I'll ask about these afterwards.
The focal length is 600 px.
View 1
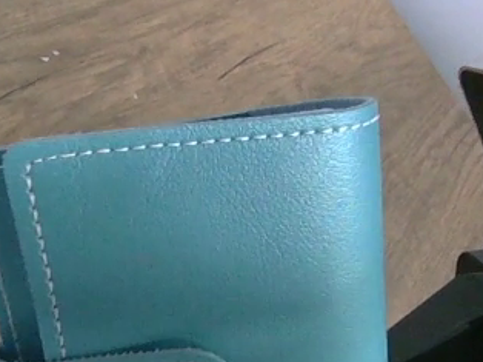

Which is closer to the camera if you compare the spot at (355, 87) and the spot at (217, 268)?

Measured from the camera, the closer of the spot at (355, 87) and the spot at (217, 268) is the spot at (217, 268).

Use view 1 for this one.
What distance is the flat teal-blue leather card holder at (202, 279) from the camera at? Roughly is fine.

The flat teal-blue leather card holder at (202, 279) appears at a camera distance of 4 inches.

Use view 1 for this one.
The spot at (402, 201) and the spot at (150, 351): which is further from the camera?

As for the spot at (402, 201) and the spot at (150, 351), the farther away is the spot at (402, 201).

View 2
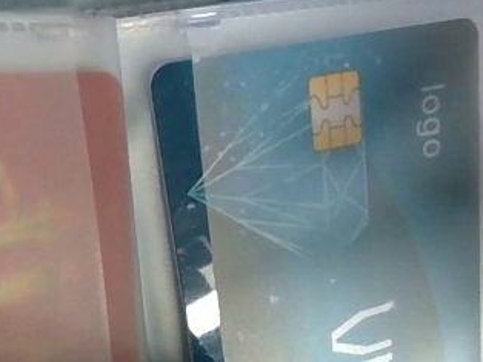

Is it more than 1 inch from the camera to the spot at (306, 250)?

Yes

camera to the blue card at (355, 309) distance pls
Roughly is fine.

The camera sees the blue card at (355, 309) at a depth of 4 inches.

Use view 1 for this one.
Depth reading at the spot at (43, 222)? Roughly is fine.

The spot at (43, 222) is at a depth of 4 inches.

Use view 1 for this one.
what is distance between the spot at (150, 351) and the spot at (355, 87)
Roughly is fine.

The straight-line distance between the spot at (150, 351) and the spot at (355, 87) is 16 inches.

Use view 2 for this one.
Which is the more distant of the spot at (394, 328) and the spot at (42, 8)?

Measured from the camera, the farther of the spot at (394, 328) and the spot at (42, 8) is the spot at (394, 328).

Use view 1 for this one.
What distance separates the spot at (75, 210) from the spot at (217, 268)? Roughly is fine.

The real-world distance between the spot at (75, 210) and the spot at (217, 268) is approximately 1 inch.

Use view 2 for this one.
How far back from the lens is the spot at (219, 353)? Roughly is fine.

Relative to the camera, the spot at (219, 353) sits at a depth of 4 inches.

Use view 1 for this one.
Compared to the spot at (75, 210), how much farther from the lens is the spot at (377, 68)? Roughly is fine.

Taking the spot at (75, 210) as the reference, the spot at (377, 68) is farther away by 16 inches.

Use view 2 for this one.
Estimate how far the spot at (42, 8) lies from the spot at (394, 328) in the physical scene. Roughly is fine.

The estimated distance from the spot at (42, 8) to the spot at (394, 328) is 3 inches.

